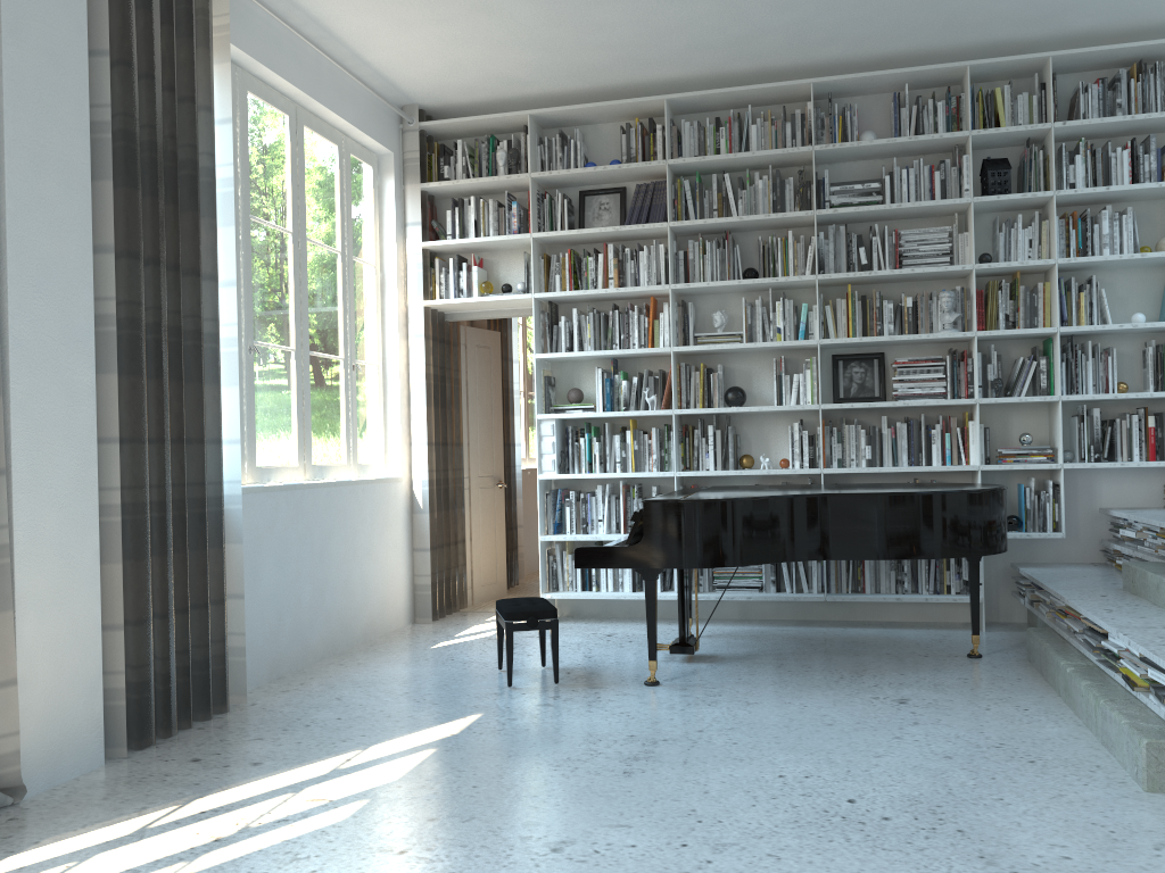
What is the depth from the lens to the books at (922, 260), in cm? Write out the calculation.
Edges: (901, 261), (950, 259)
Physical span parallel to the image plane ≈ 28.4 cm
Apparent span = √((950 - 901)² + (261 - 259)²) = 49 px
Focal length ≈ 1010 px
Distance = focal length × physical span / apparent span = 1010 × 28.4 / 49 = 585.4 cm
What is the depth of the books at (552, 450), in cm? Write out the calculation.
Edges: (551, 420), (552, 473)
Physical span parallel to the image plane ≈ 33.1 cm
Apparent span = √((552 - 551)² + (473 - 420)²) = 53 px
Distance = focal length × physical span / apparent span = 1010 × 33.1 / 53 = 630.8 cm
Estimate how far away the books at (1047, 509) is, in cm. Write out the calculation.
Edges: (1048, 479), (1047, 532)
Physical span parallel to the image plane ≈ 28.9 cm
Apparent span = √((1048 - 1047)² + (532 - 479)²) = 53 px
Distance = focal length × physical span / apparent span = 1010 × 28.9 / 53 = 550.7 cm
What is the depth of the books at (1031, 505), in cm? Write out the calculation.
Edges: (1031, 477), (1031, 532)
Physical span parallel to the image plane ≈ 30.3 cm
Apparent span = 532 - 477 = 55 px
Distance = focal length × physical span / apparent span = 1010 × 30.3 / 55 = 556.4 cm
